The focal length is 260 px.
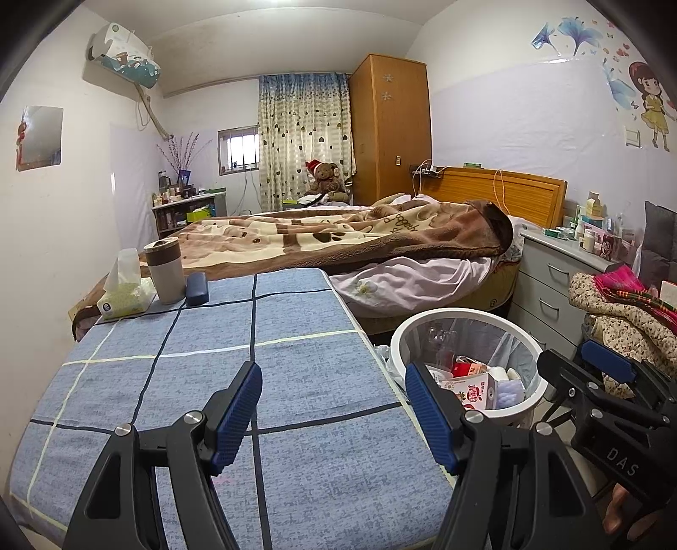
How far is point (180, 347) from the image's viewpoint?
1.169ft

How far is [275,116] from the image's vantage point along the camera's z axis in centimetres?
223.8

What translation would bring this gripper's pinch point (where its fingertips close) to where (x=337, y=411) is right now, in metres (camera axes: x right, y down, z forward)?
(0.002, 0.086, 0.125)

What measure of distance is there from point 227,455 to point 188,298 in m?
0.486

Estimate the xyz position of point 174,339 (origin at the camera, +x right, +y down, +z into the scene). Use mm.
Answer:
(-271, 72, 373)

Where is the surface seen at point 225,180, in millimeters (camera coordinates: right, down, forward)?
(-1221, -1285, 2488)

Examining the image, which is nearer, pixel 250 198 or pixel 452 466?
pixel 452 466

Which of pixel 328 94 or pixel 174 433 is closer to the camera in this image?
pixel 174 433

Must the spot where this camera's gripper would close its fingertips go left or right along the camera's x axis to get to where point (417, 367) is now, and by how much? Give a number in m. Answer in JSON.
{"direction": "right", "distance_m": 0.036}

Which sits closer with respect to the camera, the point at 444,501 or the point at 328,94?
the point at 444,501

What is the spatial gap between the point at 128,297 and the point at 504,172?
1.777 m

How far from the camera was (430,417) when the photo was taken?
0.277 ft

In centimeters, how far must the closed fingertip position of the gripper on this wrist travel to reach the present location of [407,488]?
14.6

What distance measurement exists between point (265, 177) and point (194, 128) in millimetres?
1074

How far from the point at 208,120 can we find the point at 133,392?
3006mm

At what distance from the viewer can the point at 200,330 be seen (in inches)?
15.76

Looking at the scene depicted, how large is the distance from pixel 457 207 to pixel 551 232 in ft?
1.482

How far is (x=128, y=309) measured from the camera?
1.438 feet

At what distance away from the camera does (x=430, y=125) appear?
1.902 m

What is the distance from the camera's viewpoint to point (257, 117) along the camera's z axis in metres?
2.245

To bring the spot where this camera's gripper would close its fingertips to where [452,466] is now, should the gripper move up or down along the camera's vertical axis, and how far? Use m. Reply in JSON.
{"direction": "down", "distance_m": 0.018}

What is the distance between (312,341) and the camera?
369 mm

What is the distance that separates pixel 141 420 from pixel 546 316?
113.5 centimetres

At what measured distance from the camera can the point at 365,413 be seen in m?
0.252

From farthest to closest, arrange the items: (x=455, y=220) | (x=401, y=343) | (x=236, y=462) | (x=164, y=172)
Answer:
(x=164, y=172)
(x=455, y=220)
(x=401, y=343)
(x=236, y=462)

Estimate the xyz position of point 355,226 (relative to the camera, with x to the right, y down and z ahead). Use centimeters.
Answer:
(9.3, -33.7, 121.9)

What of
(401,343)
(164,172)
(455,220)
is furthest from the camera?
(164,172)
